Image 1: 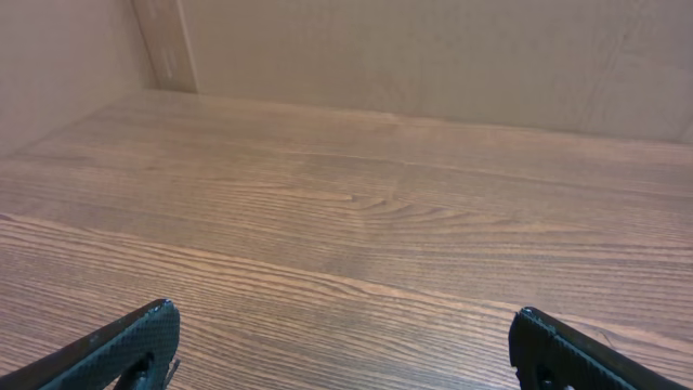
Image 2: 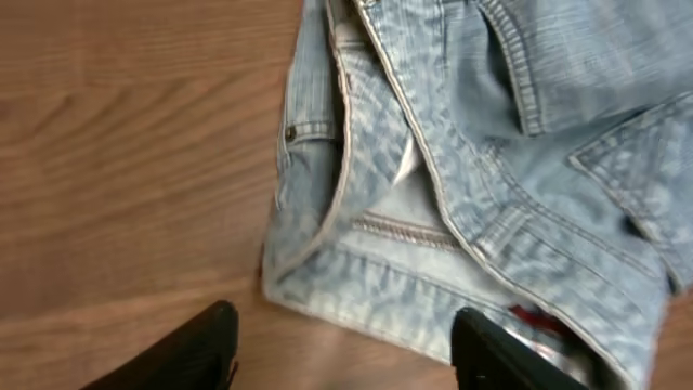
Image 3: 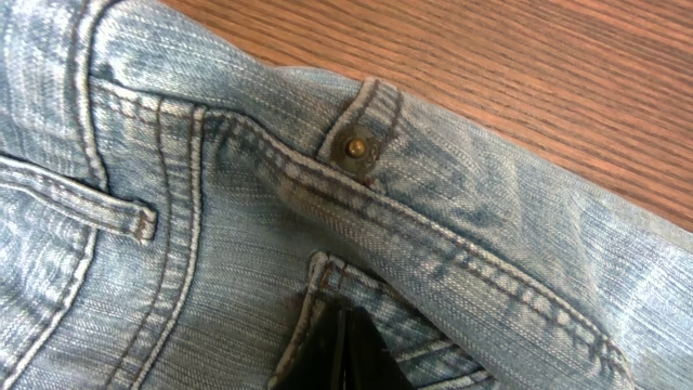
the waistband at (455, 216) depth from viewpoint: 137 millimetres
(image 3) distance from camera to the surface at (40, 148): 139 millimetres
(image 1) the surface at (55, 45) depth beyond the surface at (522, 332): 425 millimetres
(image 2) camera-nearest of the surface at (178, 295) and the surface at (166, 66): the surface at (178, 295)
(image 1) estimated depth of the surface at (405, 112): 605 millimetres
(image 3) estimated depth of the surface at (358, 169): 138 millimetres
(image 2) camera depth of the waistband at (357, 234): 205 millimetres
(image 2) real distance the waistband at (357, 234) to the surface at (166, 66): 158 millimetres
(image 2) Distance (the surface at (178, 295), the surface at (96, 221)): 61 millimetres
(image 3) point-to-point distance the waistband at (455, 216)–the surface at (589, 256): 59 millimetres
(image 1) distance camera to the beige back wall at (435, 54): 544 millimetres
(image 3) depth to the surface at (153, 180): 142 millimetres
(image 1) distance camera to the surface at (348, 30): 552 millimetres
